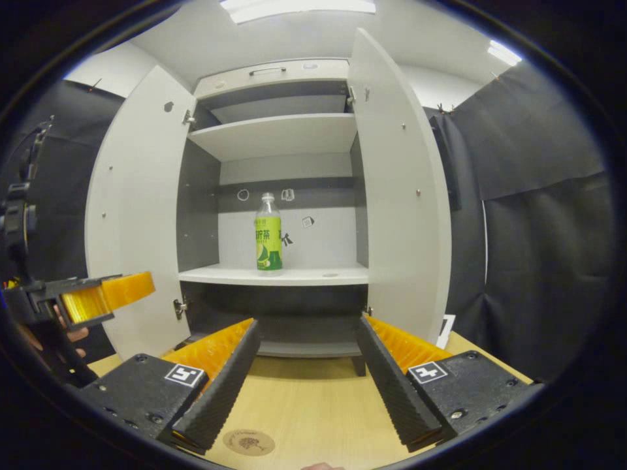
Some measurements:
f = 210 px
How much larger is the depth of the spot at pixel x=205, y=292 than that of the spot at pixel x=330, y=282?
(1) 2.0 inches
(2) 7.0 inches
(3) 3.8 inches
2
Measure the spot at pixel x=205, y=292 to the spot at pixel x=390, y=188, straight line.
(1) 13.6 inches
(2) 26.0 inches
2
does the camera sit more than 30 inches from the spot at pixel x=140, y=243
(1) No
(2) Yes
1
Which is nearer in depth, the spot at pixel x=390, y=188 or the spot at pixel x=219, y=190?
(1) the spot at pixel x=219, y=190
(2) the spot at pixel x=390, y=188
2
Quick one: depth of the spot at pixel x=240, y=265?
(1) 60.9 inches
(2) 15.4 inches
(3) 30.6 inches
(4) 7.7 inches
3
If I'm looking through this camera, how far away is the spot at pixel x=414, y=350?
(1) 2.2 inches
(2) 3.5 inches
2
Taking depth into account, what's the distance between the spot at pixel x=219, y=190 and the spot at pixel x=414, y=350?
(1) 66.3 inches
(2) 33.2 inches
2
